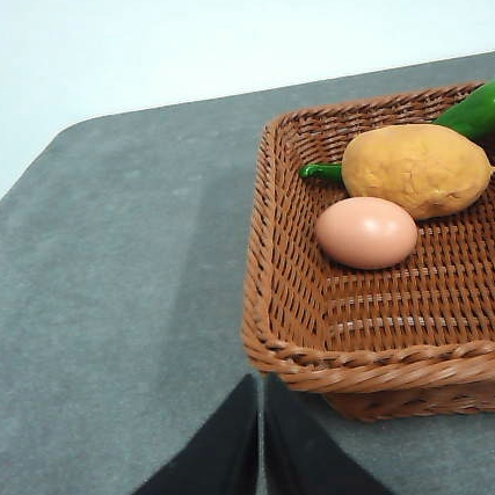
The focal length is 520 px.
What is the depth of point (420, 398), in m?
0.22
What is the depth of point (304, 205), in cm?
36.7
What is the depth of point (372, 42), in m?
0.68
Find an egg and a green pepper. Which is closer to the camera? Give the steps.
Egg: at (368, 232), depth ≈ 30.1 cm
Green pepper: at (485, 106), depth ≈ 36.2 cm
Comparison: 30.1 < 36.2
Closer to the camera: egg
